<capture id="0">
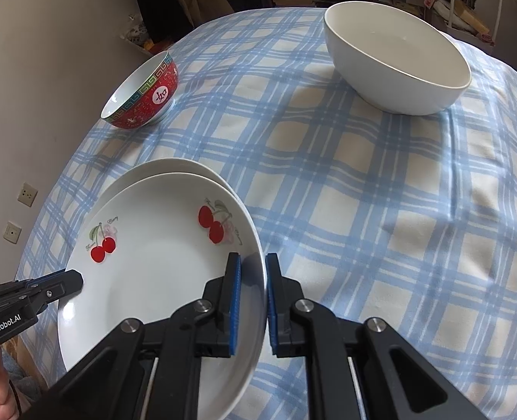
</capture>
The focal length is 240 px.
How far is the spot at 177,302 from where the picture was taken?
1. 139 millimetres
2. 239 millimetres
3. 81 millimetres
1
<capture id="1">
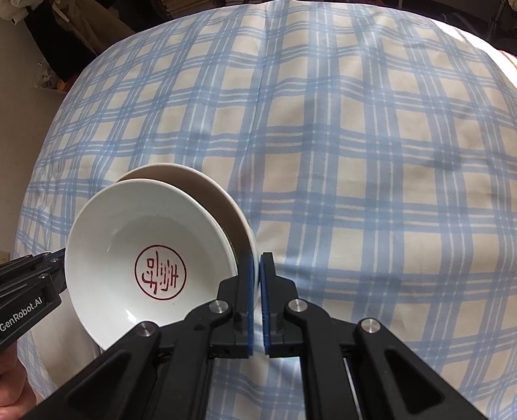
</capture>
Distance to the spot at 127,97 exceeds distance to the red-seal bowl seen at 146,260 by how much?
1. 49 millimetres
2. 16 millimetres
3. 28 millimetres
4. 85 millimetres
4
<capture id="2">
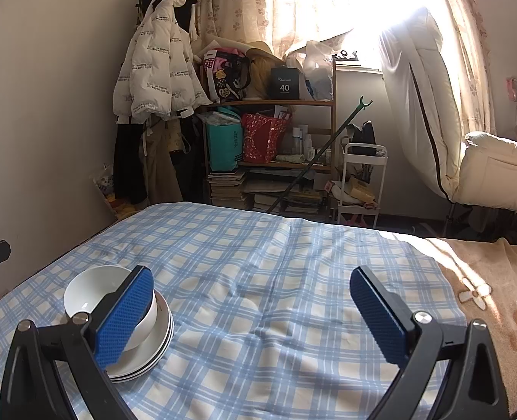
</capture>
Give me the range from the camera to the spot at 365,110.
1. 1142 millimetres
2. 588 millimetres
1
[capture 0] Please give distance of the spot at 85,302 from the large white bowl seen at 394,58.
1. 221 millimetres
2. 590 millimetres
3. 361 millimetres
3
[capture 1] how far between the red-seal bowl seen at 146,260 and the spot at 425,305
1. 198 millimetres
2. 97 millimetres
1
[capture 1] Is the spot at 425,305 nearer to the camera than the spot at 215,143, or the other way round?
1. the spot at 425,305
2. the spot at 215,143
1
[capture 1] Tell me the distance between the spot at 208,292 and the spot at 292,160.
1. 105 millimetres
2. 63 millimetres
1
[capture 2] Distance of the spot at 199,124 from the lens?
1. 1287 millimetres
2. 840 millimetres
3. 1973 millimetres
1
